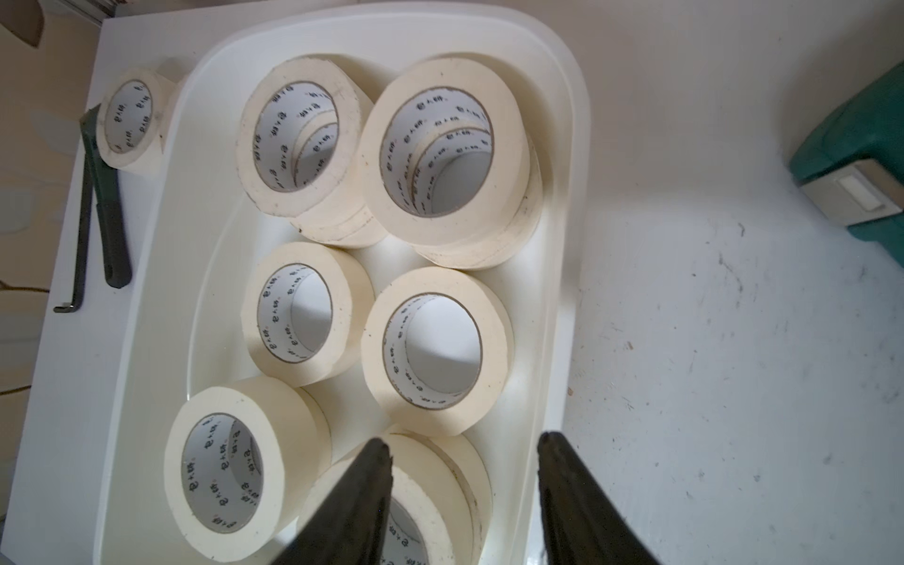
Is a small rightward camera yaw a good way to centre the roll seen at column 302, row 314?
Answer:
No
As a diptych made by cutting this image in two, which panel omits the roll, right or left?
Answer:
Right
